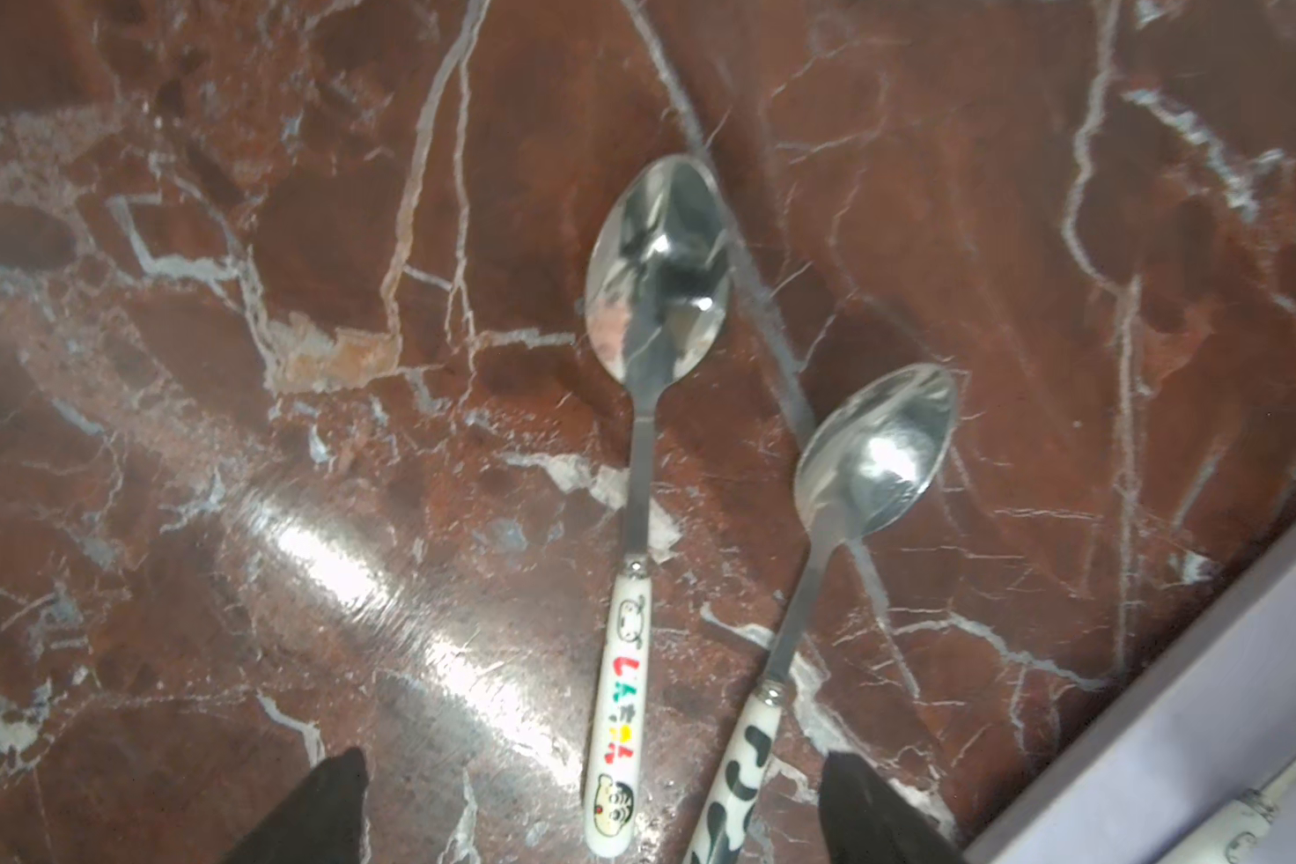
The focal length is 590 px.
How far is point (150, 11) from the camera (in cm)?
13.9
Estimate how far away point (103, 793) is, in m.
0.17
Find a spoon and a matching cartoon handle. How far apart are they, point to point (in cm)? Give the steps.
Spoon: at (659, 275), depth ≈ 13.5 cm
Matching cartoon handle: at (618, 720), depth ≈ 16.7 cm
Gap across the image ≈ 10.9 cm
Depth gap = 16.7 − 13.5 = 3.2 cm
Total distance = √(gap across the image² + depth gap²) = √(10.9² + 3.2²) = 11.4 cm
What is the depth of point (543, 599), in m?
0.17
